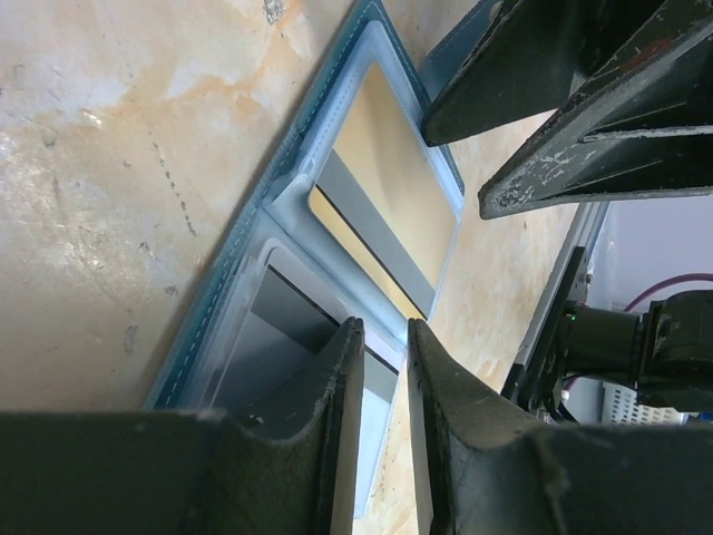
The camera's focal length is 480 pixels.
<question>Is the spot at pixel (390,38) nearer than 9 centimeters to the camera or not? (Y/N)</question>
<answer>N</answer>
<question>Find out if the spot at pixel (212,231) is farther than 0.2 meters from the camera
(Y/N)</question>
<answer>N</answer>
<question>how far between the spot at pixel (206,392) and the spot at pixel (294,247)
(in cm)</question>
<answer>Around 4.2 centimeters.</answer>
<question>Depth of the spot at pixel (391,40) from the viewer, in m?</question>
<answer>It's 0.155 meters away.</answer>
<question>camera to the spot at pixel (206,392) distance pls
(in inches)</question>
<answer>The depth is 4.2 inches.</answer>
